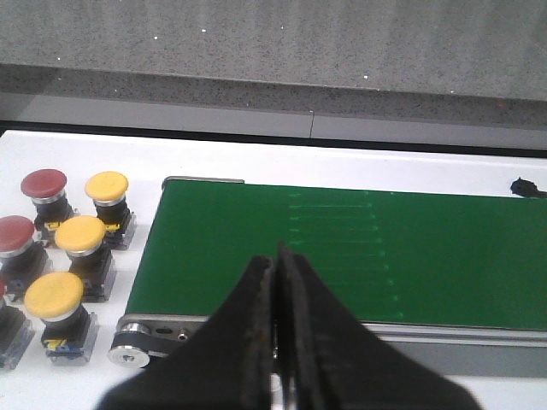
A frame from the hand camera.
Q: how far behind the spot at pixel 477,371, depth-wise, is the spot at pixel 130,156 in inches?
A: 7.5 inches
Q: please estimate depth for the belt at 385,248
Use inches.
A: 14.4 inches
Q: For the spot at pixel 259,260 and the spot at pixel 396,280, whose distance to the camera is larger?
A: the spot at pixel 396,280
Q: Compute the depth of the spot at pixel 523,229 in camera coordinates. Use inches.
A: 15.6 inches
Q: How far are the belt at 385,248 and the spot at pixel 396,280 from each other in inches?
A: 1.3 inches
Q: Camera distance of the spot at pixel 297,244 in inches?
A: 14.3 inches
